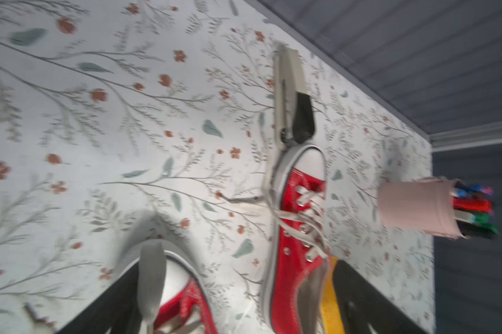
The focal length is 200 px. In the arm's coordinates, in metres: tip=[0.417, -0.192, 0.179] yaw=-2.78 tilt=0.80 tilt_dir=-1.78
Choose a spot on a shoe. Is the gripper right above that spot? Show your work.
Shoe: at (298, 258)
Where the gripper would land: (175, 228)
Error right in the picture ≈ 0.132 m
Error up in the picture ≈ -0.035 m
Picture right, in the arm's axes = (cos(yaw), sin(yaw)) = (cos(-2.78), sin(-2.78)) = (-0.935, -0.354)
Picture up, in the arm's axes = (-sin(yaw), cos(yaw)) = (0.354, -0.935)
Move = error right · picture right + error up · picture up = 0.132 · (-0.935, -0.354) + (-0.035) · (0.354, -0.935) = (-0.136, -0.014) m
New position = tip + move = (0.417, -0.192) + (-0.136, -0.014) = (0.281, -0.206) m
Length of the move = √((-0.136)² + (-0.014)²) = 0.137 m
Lined up (within 0.02 m)? 0.137 ≥ 0.02, so no
